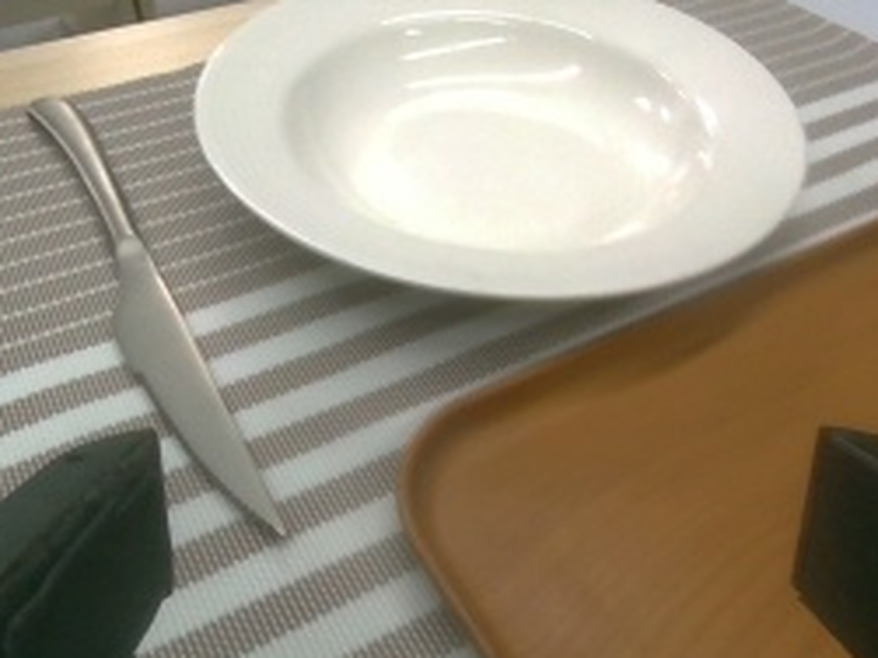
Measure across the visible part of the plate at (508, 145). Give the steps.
True size ≈ 19.8 cm
Edge pixels: (204, 148), (802, 148)
Apparent size = 802 - 204 = 598 px
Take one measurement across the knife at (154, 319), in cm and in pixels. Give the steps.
True size ≈ 2.0 cm
Edge pixels: (118, 338), (177, 309)
Apparent size = √((177 - 118)² + (338 - 309)²) = 66 px
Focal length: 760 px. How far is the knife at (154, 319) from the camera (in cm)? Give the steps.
Depth = focal length × true size / apparent size = 760 × 2.0 / 66 = 23.0 cm
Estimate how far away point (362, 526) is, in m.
0.197
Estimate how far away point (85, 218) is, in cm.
26.9
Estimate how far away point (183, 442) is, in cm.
20.8
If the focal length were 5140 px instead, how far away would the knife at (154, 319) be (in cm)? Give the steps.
Depth = focal length × true size / apparent size = 5140 × 2.0 / 66 = 155.8 cm
